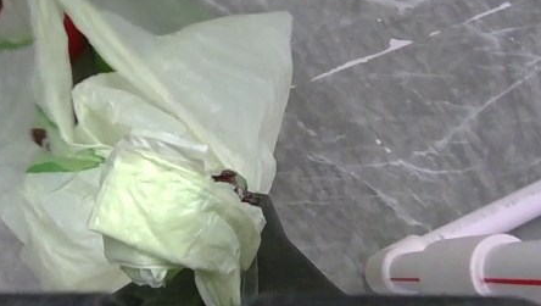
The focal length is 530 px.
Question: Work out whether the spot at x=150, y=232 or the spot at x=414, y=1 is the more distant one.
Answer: The spot at x=414, y=1.

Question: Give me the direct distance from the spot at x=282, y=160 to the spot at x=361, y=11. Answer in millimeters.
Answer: ~154 mm.

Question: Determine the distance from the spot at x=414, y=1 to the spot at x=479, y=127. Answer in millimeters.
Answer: ~126 mm.

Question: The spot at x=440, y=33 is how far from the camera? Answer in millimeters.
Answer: ~469 mm.

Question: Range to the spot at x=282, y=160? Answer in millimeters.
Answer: ~419 mm.

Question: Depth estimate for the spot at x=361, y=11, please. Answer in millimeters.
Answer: ~462 mm.

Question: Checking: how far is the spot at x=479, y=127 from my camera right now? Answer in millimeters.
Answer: ~453 mm.

